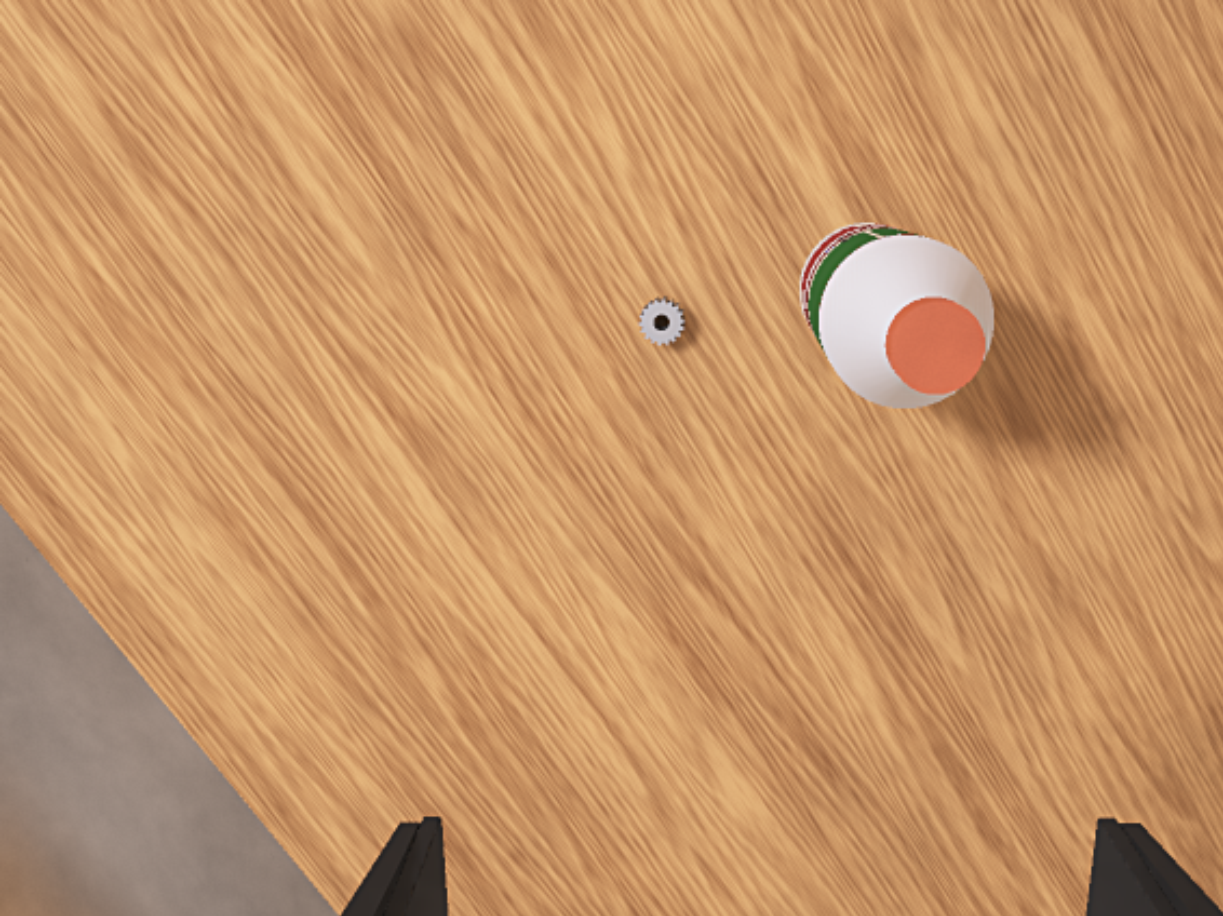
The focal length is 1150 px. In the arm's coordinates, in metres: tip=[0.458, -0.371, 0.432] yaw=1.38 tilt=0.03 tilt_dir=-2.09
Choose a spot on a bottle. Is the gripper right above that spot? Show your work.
Bottle: at (880, 314)
Going straight down, the gripper lands at: (733, 355)
Gap right in the image ≈ 0.048 m
Gap up in the image ≈ 0.040 m
Image right, in the arm's axes = (cos(yaw), sin(yaw)) = (cos(1.38), sin(1.38)) = (0.190, 0.982)
Image up, in the arm's axes = (-sin(yaw), cos(yaw)) = (-0.982, 0.190)
Move = gap right × image right + gap up × image up = 0.048 × (0.190, 0.982) + 0.040 × (-0.982, 0.190) = (-0.030, 0.055) m
Goal = tip + move = (0.458, -0.371) + (-0.030, 0.055) = (0.428, -0.316) m
Length of the move = √((-0.030)² + 0.055²) = 0.063 m
Lined up (within 0.02 m)? 0.063 ≥ 0.02, so no
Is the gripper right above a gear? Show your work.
Gear: at (662, 310)
Going straight down, the gripper lands at: (733, 355)
Gap right in the image ≈ -0.034 m
Gap up in the image ≈ 0.024 m
Image right, in the arm's axes = (cos(yaw), sin(yaw)) = (cos(1.38), sin(1.38)) = (0.190, 0.982)
Image up, in the arm's axes = (-sin(yaw), cos(yaw)) = (-0.982, 0.190)
Move = gap right × image right + gap up × image up = -0.034 × (0.190, 0.982) + 0.024 × (-0.982, 0.190) = (-0.030, -0.029) m
Goal = tip + move = (0.458, -0.371) + (-0.030, -0.029) = (0.428, -0.400) m
Length of the move = √((-0.030)² + (-0.029)²) = 0.042 m
Lined up (within 0.02 m)? 0.042 ≥ 0.02, so no
